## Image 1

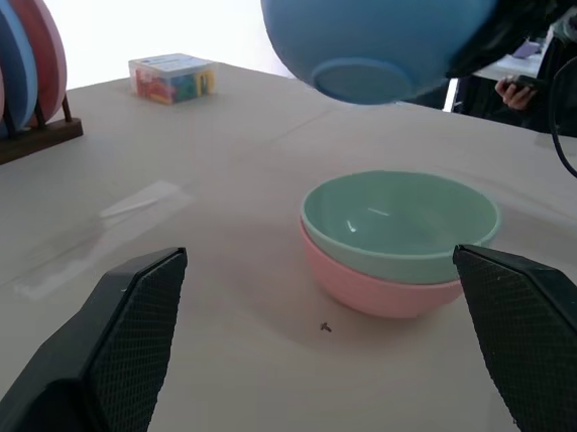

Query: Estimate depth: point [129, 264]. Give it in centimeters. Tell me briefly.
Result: 8.6 cm from the camera.
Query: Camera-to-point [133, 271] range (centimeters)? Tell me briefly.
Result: 7.9 cm, roughly.
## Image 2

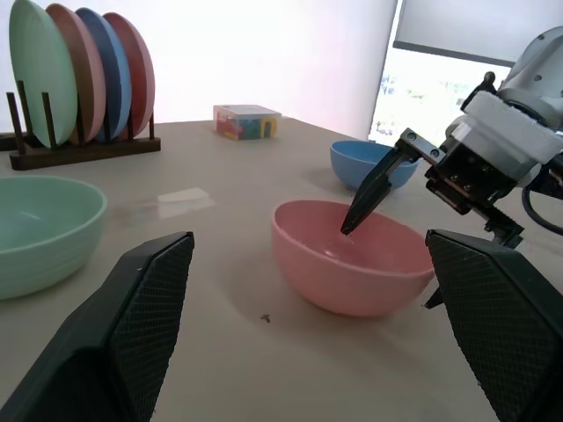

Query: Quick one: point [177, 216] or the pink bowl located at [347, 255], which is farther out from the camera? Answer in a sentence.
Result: It would be point [177, 216].
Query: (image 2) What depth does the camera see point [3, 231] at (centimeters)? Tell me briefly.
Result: Maybe 30.3 cm.
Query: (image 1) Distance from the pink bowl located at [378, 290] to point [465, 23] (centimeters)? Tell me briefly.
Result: approx 15.0 cm
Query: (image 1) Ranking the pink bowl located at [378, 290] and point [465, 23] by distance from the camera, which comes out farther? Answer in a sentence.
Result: I think the pink bowl located at [378, 290].
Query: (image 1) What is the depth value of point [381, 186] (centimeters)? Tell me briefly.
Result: 33.0 cm, roughly.
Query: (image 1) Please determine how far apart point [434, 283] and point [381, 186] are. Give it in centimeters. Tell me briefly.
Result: About 12.1 cm apart.
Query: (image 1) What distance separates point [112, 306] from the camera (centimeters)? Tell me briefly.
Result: Somewhere near 6.8 cm.
